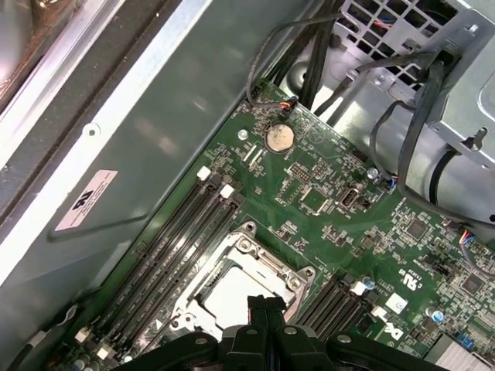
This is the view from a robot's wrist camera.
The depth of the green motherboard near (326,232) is 23.0 centimeters.
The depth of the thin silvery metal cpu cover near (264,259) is 22.5 centimeters.
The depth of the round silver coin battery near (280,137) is 22.4 centimeters.
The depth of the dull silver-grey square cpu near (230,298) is 22.4 centimeters.
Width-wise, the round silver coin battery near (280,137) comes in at 2.0 centimeters.
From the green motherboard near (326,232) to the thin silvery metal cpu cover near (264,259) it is 5.1 centimeters.
